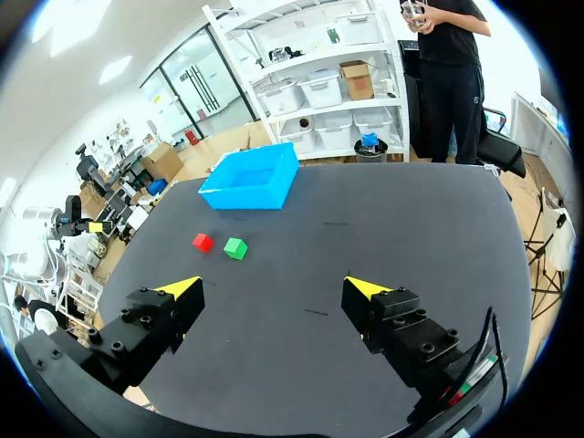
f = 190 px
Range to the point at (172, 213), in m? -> 0.605 m from the camera.
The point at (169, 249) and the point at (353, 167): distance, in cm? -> About 53.2 cm apart.
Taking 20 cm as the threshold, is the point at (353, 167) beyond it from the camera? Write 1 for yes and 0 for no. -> 1
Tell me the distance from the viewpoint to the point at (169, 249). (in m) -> I'd say 0.475 m.
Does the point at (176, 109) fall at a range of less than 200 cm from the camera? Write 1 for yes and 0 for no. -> 0
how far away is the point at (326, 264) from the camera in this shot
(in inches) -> 11.5 in, roughly.
